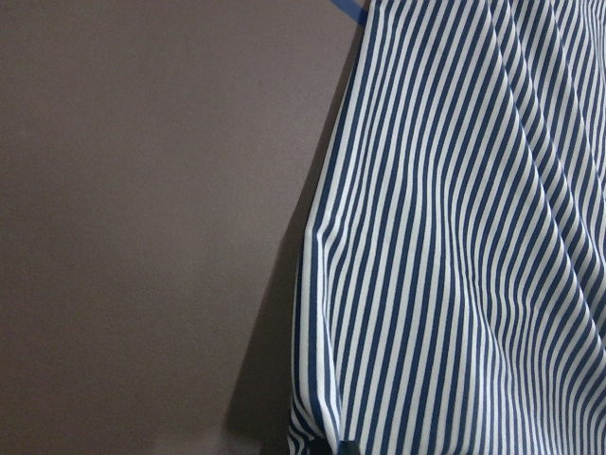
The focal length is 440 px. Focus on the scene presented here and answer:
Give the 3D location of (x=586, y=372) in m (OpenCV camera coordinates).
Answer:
(0.152, 0.076, 0.235)

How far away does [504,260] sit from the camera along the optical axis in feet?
0.75

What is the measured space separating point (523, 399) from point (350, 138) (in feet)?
0.50

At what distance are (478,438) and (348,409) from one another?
6.2cm

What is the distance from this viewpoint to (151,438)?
15.2 centimetres

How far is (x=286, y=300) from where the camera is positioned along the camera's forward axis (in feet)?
0.60

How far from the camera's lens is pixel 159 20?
0.18 meters

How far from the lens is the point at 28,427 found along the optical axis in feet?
0.45

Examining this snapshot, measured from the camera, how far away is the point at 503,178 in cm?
23.0

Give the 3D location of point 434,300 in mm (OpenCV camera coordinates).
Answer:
(58, 32, 197)

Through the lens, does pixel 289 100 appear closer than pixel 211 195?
No

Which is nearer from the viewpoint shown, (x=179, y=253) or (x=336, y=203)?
(x=179, y=253)

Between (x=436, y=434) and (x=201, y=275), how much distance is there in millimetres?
118

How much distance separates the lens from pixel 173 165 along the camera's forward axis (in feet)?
0.56

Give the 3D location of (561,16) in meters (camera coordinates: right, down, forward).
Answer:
(0.170, -0.141, 0.288)

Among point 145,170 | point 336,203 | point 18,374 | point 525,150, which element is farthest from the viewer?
point 525,150

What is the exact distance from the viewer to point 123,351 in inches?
6.00

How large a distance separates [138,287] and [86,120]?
0.06 meters

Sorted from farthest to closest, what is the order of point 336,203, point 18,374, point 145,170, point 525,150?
point 525,150 > point 336,203 > point 145,170 > point 18,374

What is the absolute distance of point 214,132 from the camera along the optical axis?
0.18 metres

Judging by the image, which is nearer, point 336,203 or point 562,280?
point 336,203

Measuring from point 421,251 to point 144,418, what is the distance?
5.20 inches

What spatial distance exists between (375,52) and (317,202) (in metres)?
0.09
